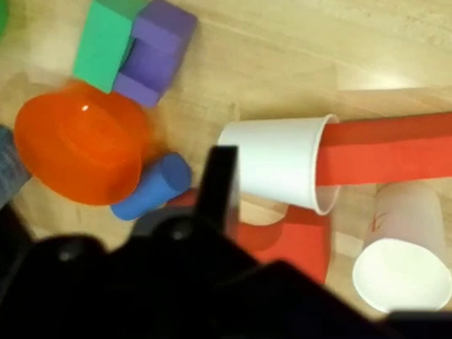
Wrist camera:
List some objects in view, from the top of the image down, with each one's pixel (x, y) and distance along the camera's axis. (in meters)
- purple block: [147, 72], 0.498 m
- orange bowl: [88, 145], 0.583 m
- white paper cup: [277, 158], 0.466 m

